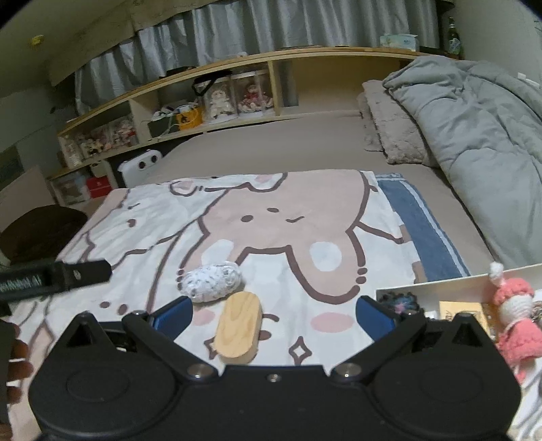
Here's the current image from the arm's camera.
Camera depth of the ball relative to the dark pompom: farther.
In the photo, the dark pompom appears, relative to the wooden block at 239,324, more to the right.
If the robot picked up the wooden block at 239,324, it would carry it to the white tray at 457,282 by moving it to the right in the frame.
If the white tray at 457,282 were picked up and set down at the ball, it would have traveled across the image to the left.
